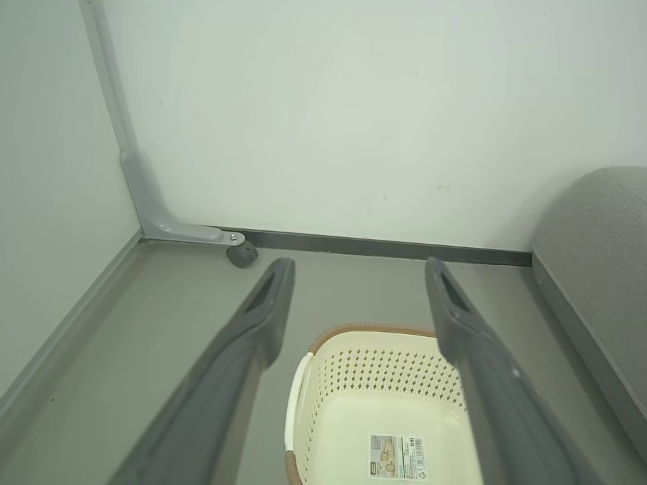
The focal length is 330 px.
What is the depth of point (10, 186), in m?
0.377
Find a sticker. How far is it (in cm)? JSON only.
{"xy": [398, 462], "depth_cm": 47.2}
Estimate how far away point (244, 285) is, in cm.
69.1
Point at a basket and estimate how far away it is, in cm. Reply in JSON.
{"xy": [377, 416], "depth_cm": 52.0}
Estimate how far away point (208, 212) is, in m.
0.727
